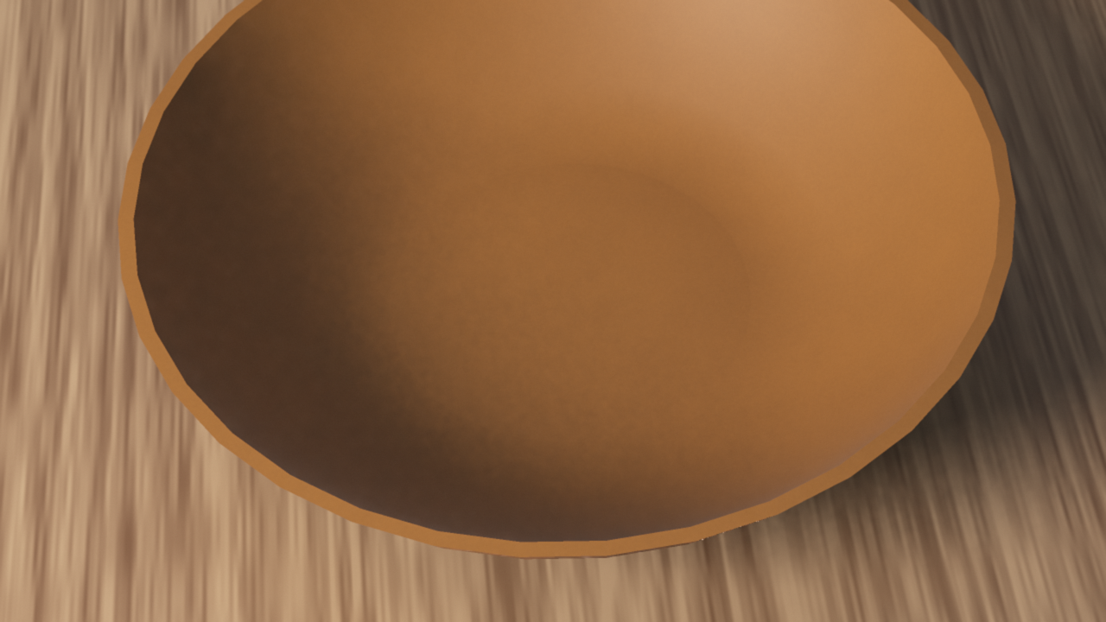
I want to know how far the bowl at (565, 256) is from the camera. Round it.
About 0.46m.
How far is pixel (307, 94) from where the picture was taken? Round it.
About 0.47m.
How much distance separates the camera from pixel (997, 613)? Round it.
About 0.40m.
